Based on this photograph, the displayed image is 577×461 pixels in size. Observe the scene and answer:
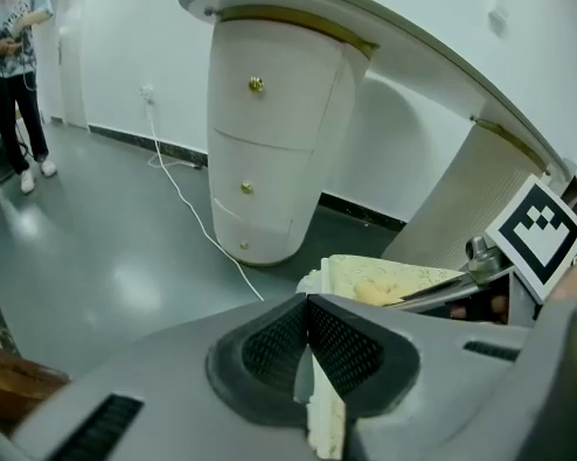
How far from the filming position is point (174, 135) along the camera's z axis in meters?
0.968

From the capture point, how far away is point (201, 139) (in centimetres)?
94.7

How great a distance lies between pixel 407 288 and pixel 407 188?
821 mm

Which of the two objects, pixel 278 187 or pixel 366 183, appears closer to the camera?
pixel 278 187

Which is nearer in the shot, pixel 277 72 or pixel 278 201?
pixel 277 72

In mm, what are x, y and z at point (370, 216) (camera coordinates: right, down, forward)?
(495, -78, 988)

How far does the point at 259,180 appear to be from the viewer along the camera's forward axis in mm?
396

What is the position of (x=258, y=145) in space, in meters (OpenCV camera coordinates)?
(-0.063, -0.173, 0.333)

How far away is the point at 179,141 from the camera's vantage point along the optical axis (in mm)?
993

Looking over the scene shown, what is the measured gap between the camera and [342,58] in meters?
0.220

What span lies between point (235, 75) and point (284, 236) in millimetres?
456

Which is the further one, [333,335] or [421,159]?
[421,159]

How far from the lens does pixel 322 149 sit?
0.384 m

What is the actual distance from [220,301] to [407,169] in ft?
3.335

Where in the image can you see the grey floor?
(137, 276)

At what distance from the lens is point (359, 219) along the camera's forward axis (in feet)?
3.322

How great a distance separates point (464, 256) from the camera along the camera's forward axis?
44.6 centimetres

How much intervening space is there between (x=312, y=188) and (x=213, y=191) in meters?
0.297
